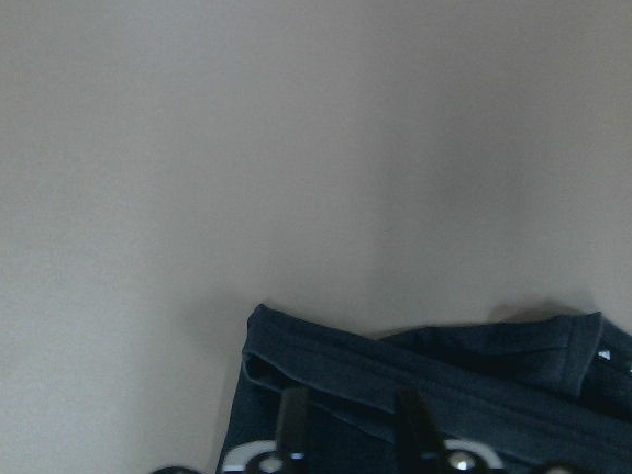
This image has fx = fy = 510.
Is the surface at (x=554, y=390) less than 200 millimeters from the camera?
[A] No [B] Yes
[A] No
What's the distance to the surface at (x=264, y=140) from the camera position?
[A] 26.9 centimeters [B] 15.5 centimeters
[A] 26.9 centimeters
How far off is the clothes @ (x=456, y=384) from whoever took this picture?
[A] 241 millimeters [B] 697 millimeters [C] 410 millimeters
[A] 241 millimeters
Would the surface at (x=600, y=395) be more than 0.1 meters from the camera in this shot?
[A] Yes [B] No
[A] Yes
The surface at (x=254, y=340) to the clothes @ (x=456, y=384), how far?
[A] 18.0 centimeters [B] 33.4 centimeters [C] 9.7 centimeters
[C] 9.7 centimeters
